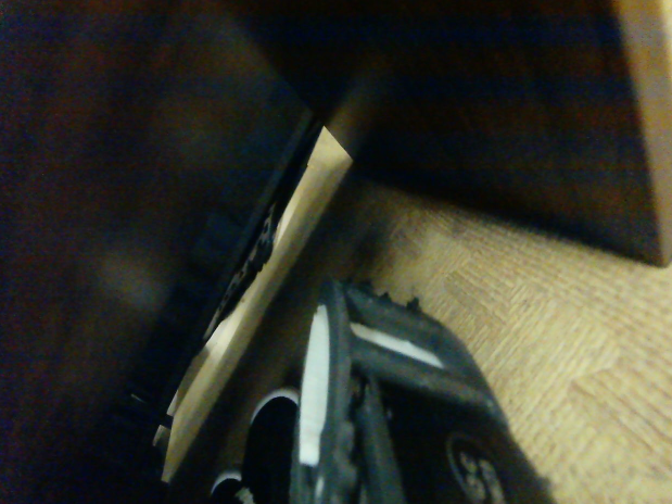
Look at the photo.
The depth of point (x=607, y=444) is three inches.
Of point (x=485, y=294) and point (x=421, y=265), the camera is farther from point (x=421, y=265).
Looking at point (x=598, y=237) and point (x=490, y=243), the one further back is point (x=490, y=243).
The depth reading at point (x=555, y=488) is three inches.
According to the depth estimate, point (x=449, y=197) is six inches from the camera.
